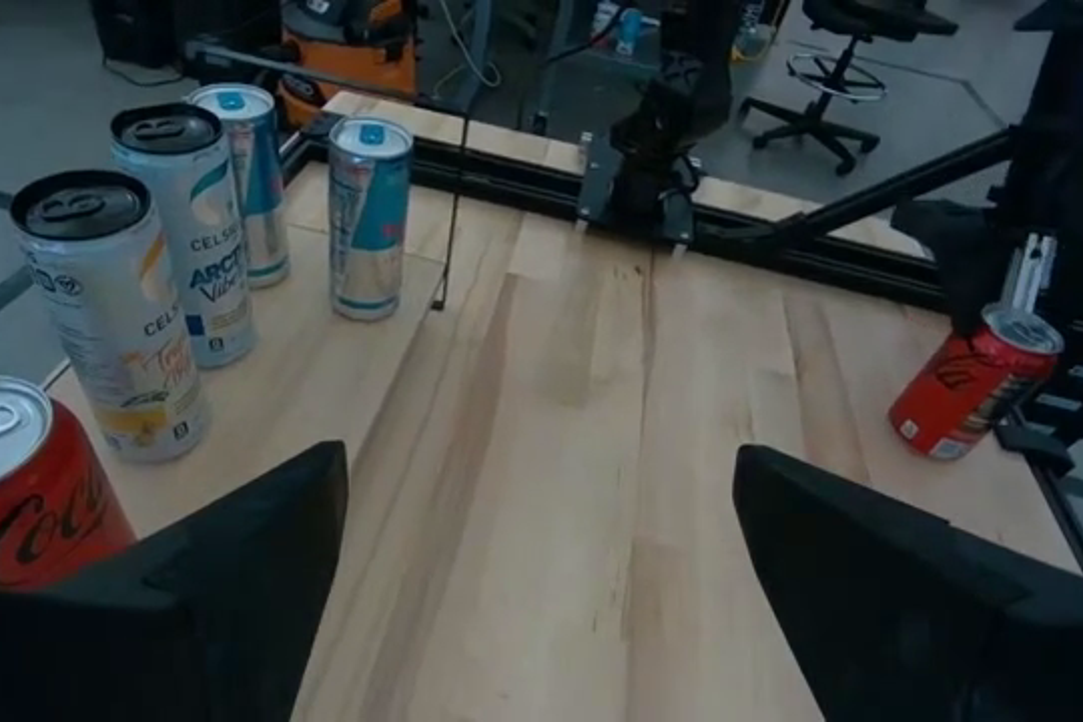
width check, the Red Bull can at pixel (372, 143) vs 4 inches: is it wider -> No
Which is farther out, the Red Bull can at pixel (372, 143) or the silver can at pixel (83, 211)? -> The Red Bull can
wondering how long the silver can at pixel (83, 211) is -> Around 6.2 inches
